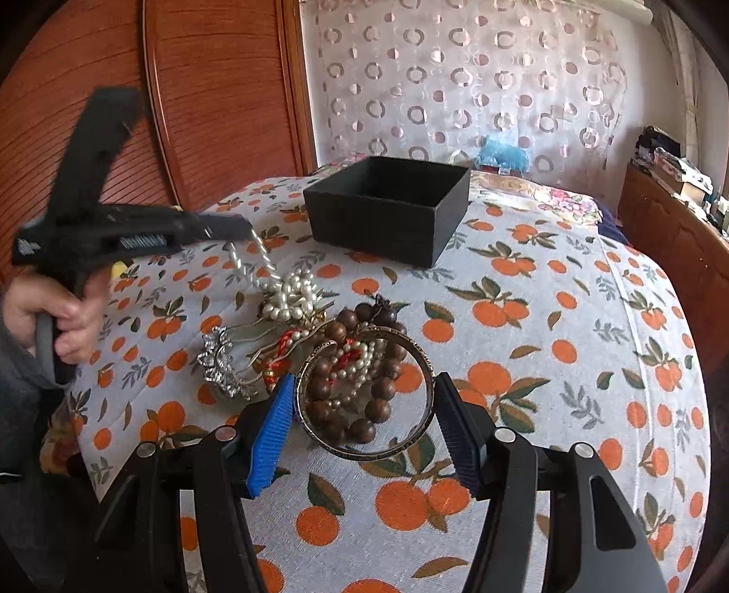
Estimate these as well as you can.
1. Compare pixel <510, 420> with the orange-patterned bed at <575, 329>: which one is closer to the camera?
Pixel <510, 420>.
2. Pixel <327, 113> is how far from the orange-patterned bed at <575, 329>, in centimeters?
237.9cm.
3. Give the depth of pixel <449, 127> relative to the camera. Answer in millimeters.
1708mm.
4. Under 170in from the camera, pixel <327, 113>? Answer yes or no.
Yes.
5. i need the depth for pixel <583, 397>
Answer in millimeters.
131mm.
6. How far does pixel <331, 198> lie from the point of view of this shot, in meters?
0.238m.
